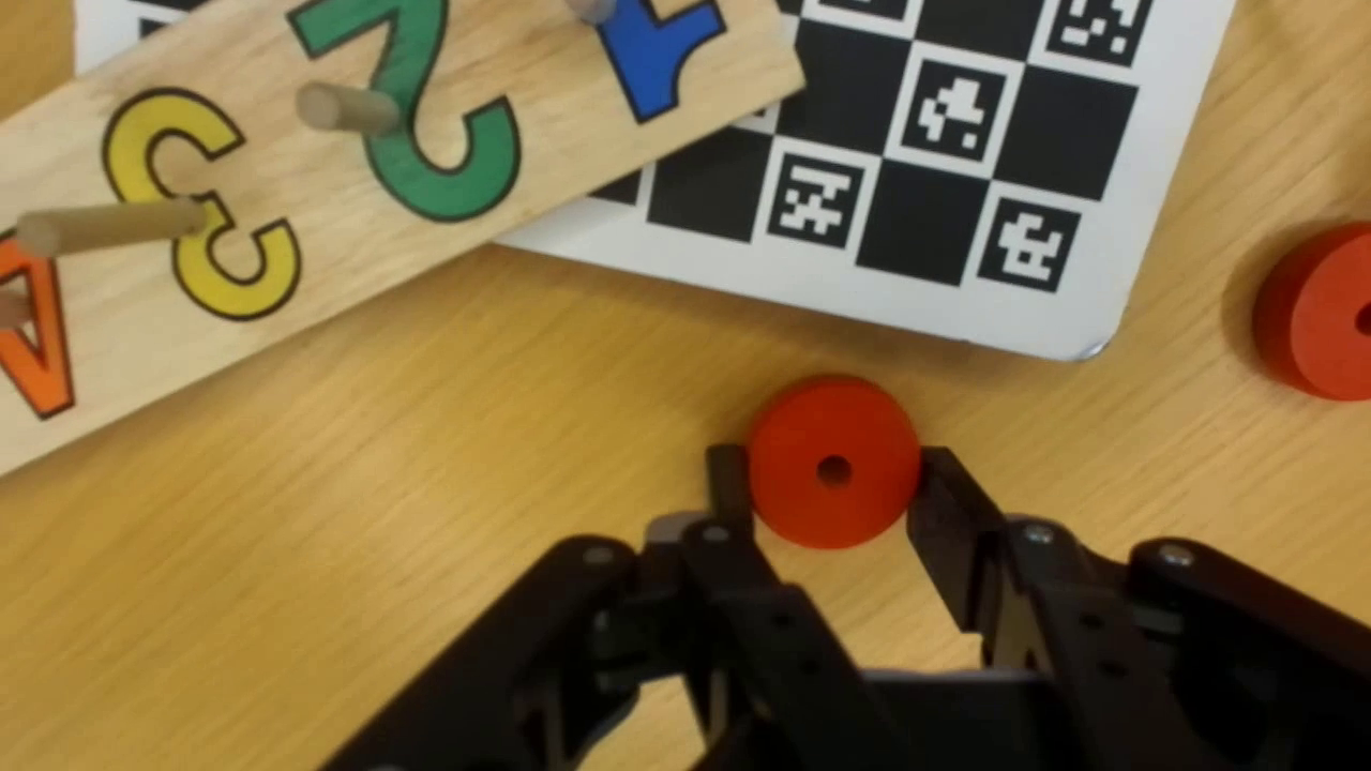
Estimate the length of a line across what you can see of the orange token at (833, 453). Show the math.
True size ≈ 3.7 cm
Opposite edges: (826, 375), (842, 548)
Apparent size = sqrt((842 - 826)^2 + (548 - 375)^2) = 174 px
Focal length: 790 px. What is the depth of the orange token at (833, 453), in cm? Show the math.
Distance from the camera = focal length * true size / apparent size = 790 * 3.7 / 174 = 16.8 cm
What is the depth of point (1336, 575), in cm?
18.5
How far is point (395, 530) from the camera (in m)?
0.18
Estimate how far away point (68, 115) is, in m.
0.14
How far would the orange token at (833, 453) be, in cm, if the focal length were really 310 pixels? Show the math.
Distance from the camera = focal length * true size / apparent size = 310 * 3.7 / 174 = 6.6 cm
